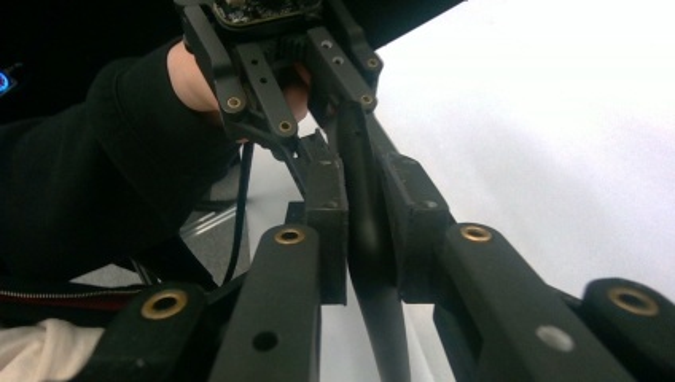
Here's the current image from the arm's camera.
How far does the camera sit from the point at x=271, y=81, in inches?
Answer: About 5.8 in.
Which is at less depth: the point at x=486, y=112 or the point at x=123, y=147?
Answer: The point at x=123, y=147 is nearer.
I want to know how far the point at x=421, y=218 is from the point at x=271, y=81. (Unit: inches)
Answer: Just about 3.9 in.
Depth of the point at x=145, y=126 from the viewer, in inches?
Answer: Depth: 9.8 in.
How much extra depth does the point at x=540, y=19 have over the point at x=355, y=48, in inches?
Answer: Roughly 8.8 in farther from the camera.
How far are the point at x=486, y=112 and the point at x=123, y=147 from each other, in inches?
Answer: Approximately 12.7 in.
